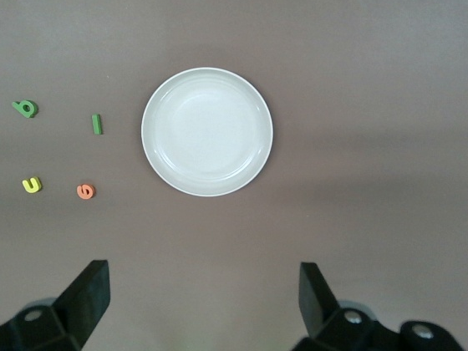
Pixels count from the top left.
Project the fingertip-to-beige plate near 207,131 vector onto the approach axis: how long is it?
Answer: Approximately 35.5 centimetres
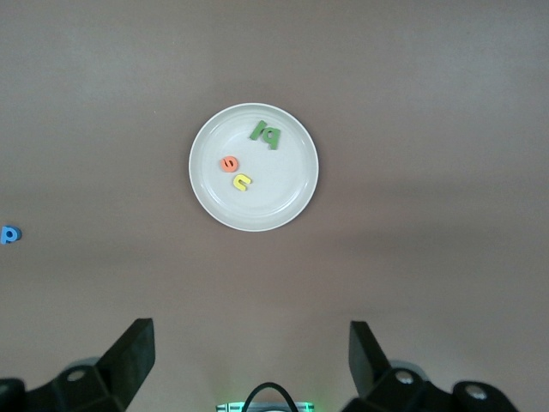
Project the fingertip-to-beige plate near 283,184 vector onto the approach axis: how long is it?
Answer: Approximately 38.3 centimetres
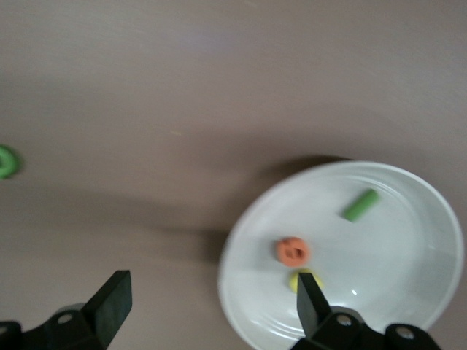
Project the fingertip-to-beige plate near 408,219 vector onto the approach axis: how long is it?
Answer: Approximately 7.3 centimetres
